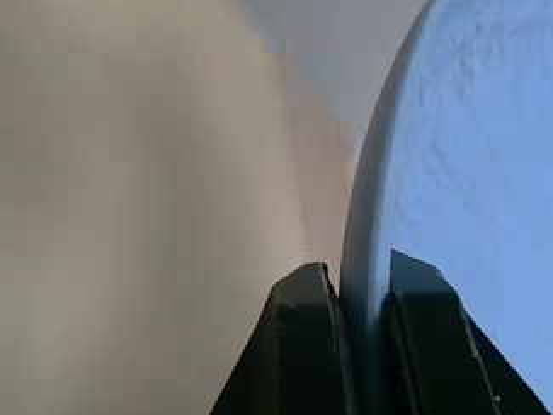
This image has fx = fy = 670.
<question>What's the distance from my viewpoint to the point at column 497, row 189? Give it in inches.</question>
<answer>5.3 inches</answer>
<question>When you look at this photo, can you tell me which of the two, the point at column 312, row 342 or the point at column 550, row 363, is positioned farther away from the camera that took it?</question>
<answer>the point at column 550, row 363</answer>
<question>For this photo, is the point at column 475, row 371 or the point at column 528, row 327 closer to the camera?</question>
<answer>the point at column 475, row 371</answer>
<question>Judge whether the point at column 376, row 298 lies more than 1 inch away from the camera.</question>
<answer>yes</answer>
